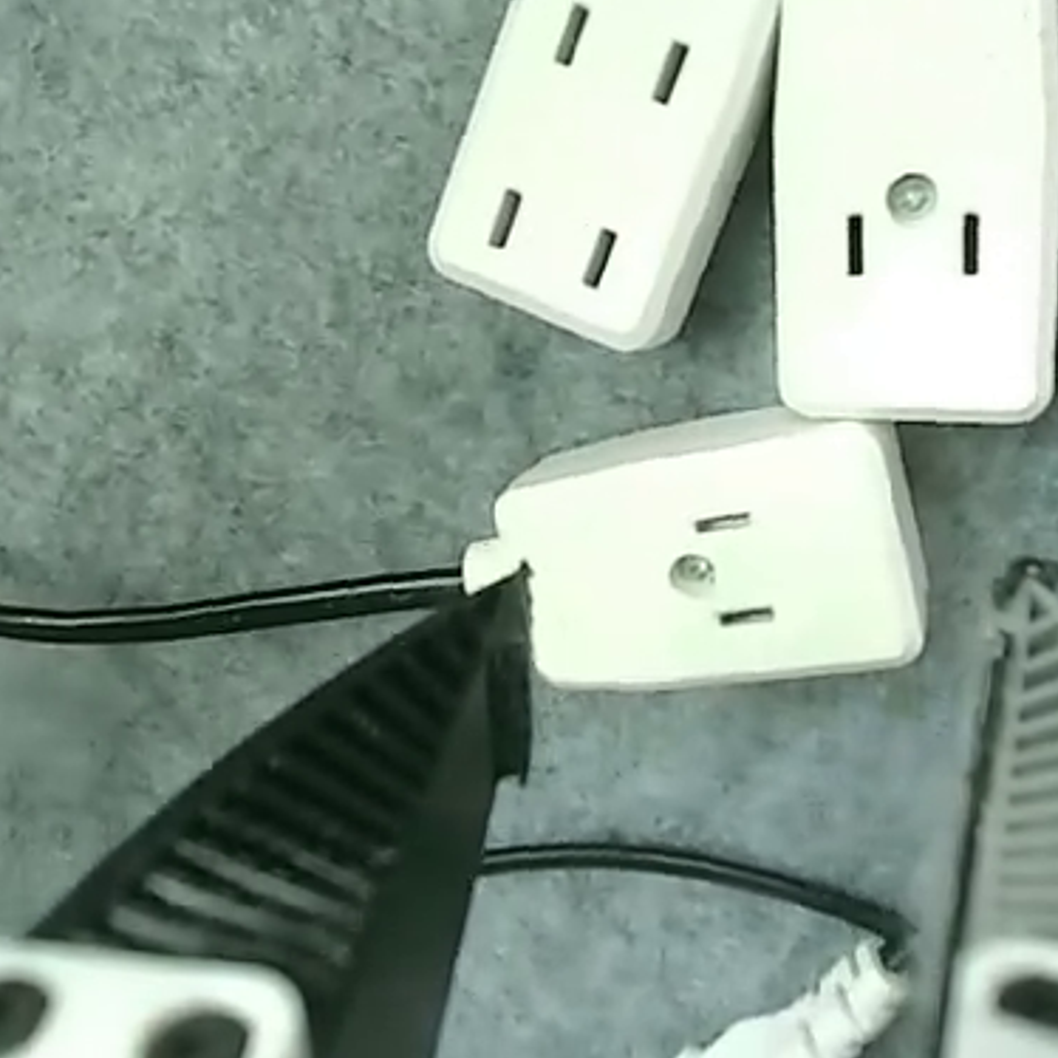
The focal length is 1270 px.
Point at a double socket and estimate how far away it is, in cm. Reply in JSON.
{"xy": [603, 108], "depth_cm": 13.9}
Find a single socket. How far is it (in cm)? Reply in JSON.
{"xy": [917, 179], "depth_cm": 13.5}
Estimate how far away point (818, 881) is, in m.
0.177
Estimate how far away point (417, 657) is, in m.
0.113
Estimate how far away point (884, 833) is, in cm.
17.3
